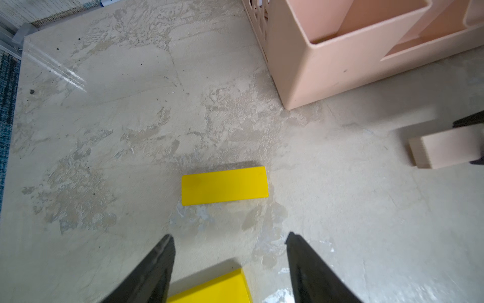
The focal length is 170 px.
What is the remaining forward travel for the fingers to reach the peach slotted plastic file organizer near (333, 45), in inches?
Along where the gripper points, the separation between its tips and the peach slotted plastic file organizer near (333, 45) is 2.7 inches.
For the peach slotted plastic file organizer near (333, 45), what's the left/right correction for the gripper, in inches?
Laterally, the peach slotted plastic file organizer near (333, 45) lies away from the gripper tips by 2.6 inches to the right.
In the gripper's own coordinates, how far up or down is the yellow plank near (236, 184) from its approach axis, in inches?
The TCP, moving up or down in the end effector's frame to center on the yellow plank near (236, 184), needs to go 0.9 inches down.
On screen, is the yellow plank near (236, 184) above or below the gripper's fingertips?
The yellow plank near (236, 184) appears above the gripper's fingertips in the image.
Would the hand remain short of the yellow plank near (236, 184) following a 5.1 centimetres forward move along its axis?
Yes.
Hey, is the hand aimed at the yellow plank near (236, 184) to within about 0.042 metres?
Yes.
